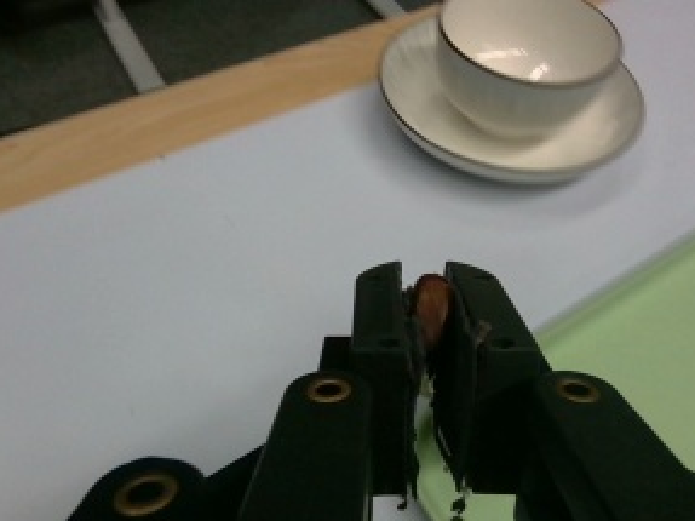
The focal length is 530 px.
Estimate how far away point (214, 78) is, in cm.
42.4
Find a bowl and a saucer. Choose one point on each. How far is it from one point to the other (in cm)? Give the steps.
Bowl: at (529, 52), depth ≈ 36.6 cm
Saucer: at (548, 163), depth ≈ 34.6 cm
Gap in the image plane ≈ 8.3 cm
Depth gap = 36.6 − 34.6 = 2.0 cm
Straight-line distance = √(gap in the image plane² + depth gap²) = √(8.3² + 2.0²) = 8.5 cm
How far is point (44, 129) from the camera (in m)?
0.381
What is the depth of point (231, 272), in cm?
29.7
